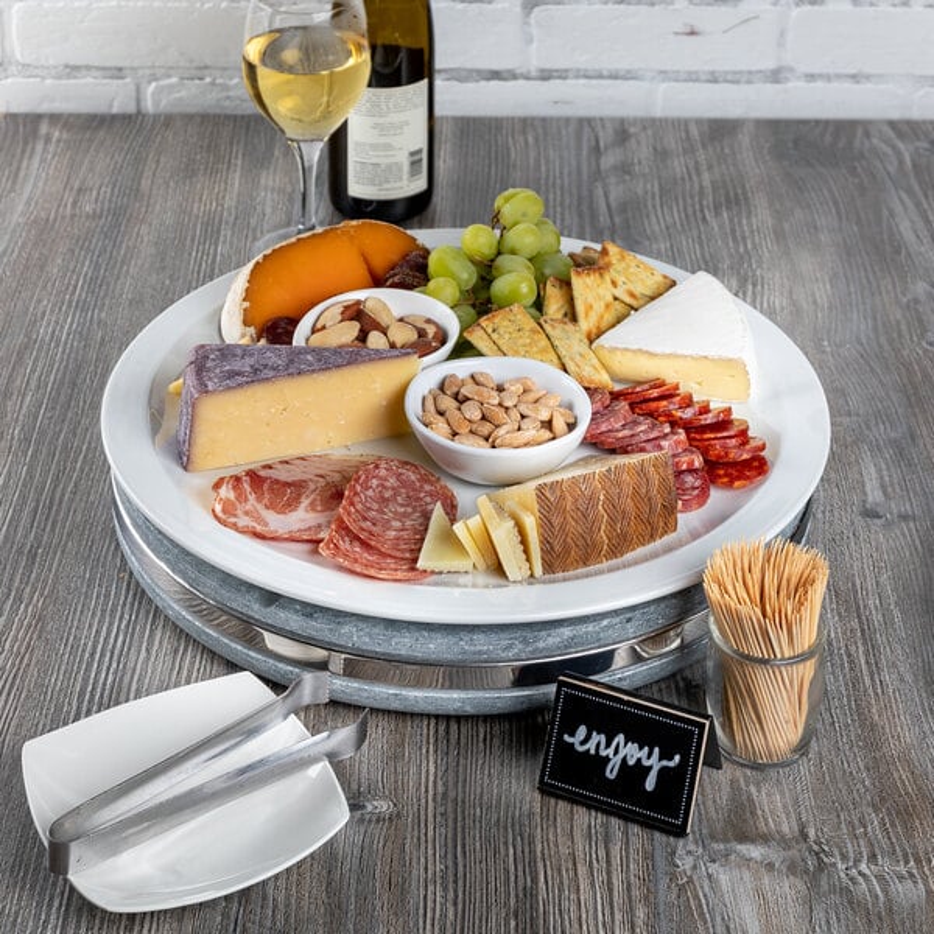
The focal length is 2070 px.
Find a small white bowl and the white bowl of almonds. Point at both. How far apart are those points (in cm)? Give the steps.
Small white bowl: at (498, 456), depth: about 107.6 cm
White bowl of almonds: at (497, 417), depth: about 109.6 cm
Offset across the image: about 2.1 cm
Depth offset = 109.6 - 107.6 = 2.0 cm
Total distance = sqrt(offset across the image^2 + depth offset^2) = sqrt(2.1^2 + 2.0^2) = 2.9 cm
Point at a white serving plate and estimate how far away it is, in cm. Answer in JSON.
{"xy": [456, 596], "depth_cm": 100.4}
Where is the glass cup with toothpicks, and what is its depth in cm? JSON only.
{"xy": [765, 649], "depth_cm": 94.5}
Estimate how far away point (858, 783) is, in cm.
98.4
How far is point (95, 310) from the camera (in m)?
1.361
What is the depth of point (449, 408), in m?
1.108
